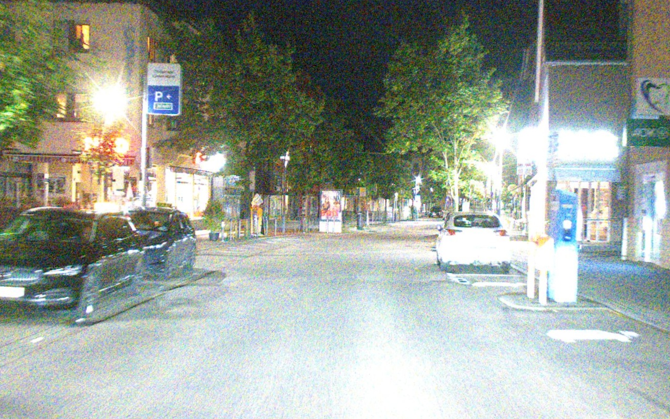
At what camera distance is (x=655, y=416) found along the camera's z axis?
242 inches

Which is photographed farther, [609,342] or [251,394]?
[609,342]

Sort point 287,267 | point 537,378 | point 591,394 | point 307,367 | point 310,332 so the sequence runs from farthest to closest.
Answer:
point 287,267
point 310,332
point 307,367
point 537,378
point 591,394

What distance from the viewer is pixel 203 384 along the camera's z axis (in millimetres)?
7424

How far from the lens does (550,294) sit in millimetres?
13642

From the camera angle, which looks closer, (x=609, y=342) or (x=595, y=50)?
(x=609, y=342)

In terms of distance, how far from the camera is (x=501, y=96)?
3628 cm

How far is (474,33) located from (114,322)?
28.9 meters

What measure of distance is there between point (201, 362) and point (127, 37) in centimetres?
3174

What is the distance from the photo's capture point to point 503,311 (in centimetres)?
1246

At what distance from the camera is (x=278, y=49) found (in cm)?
3883

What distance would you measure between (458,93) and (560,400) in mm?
29621

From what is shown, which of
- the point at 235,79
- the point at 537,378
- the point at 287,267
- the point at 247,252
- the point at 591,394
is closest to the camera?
the point at 591,394

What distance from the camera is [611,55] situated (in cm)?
3037

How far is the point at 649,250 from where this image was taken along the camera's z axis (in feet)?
77.2

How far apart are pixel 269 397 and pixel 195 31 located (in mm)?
38562

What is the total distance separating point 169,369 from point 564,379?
374 centimetres

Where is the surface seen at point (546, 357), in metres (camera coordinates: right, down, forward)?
(2.20, 1.47, 8.54)

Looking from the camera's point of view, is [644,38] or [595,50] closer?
[644,38]

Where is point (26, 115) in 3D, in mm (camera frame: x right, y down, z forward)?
(-5302, -1542, 14494)

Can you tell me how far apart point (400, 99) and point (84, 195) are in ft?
56.2

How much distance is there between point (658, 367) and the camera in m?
7.99

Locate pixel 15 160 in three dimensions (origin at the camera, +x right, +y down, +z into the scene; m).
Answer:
(-14.44, -2.12, 38.17)
